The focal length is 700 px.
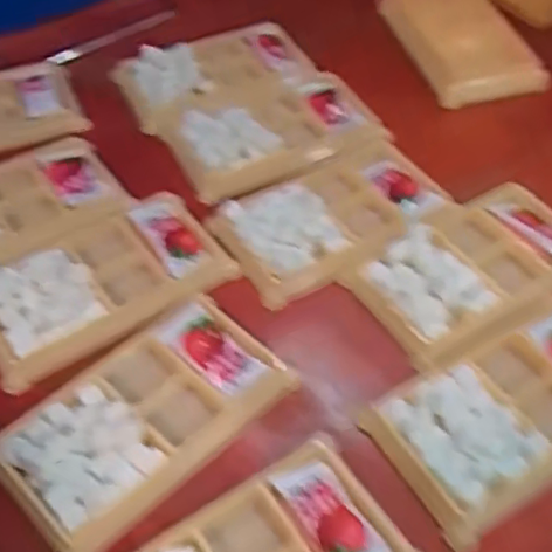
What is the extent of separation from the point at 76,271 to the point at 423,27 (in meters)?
0.342

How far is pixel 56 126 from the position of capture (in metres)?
0.501

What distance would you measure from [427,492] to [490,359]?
80mm

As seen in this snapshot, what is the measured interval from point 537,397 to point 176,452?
0.579 ft

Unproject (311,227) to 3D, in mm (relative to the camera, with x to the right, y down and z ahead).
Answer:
(21, -29, 417)

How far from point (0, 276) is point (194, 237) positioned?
0.356 feet

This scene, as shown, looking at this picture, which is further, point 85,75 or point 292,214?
point 85,75

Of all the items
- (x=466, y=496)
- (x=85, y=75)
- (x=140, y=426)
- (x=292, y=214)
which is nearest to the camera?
(x=466, y=496)

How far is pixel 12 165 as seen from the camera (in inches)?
18.56

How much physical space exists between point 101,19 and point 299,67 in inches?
8.07

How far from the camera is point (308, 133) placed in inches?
18.82

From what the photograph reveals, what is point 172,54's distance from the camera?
0.543 metres

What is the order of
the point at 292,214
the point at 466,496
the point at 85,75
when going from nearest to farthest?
1. the point at 466,496
2. the point at 292,214
3. the point at 85,75

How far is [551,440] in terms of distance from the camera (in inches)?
12.57

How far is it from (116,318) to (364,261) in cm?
14.0

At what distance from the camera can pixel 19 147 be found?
1.597ft

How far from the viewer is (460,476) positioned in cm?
30.7

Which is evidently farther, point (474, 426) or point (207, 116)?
point (207, 116)

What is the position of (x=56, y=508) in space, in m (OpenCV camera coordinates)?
(-0.096, 0.102, 0.312)

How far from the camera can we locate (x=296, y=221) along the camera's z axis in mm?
421

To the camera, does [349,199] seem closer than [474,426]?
No

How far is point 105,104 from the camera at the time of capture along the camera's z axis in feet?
1.748

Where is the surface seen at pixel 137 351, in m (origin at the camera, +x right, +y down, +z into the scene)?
(-0.071, 0.039, 0.367)
